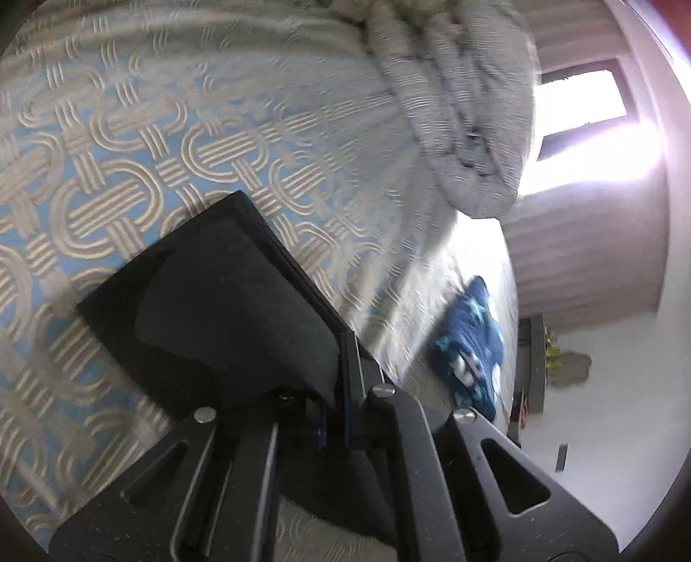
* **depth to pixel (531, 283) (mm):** 2032
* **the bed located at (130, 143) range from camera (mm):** 128
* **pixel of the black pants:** (216, 311)
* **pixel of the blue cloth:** (471, 342)
